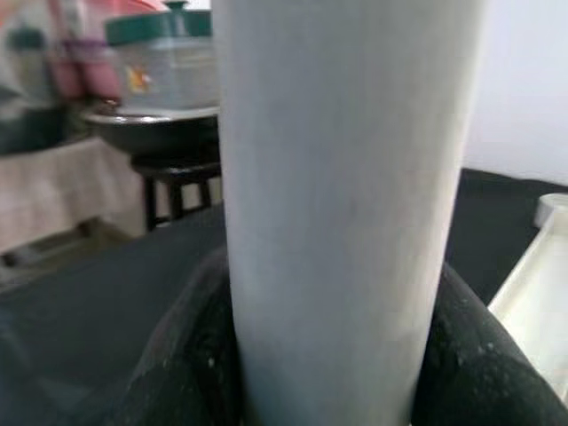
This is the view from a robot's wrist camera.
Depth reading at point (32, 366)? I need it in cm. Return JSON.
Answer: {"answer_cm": 25.2}
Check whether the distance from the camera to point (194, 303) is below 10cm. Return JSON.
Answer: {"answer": true}
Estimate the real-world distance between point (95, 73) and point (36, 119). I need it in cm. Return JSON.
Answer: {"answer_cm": 17.2}
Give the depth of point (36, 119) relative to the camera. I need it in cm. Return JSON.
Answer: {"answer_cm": 81.3}
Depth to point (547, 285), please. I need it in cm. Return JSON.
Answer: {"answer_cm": 30.9}
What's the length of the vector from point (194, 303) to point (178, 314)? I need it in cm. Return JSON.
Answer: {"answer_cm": 0.3}
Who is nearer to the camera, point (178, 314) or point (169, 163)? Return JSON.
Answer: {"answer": "point (178, 314)"}
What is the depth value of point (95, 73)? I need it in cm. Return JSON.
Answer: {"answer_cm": 86.8}
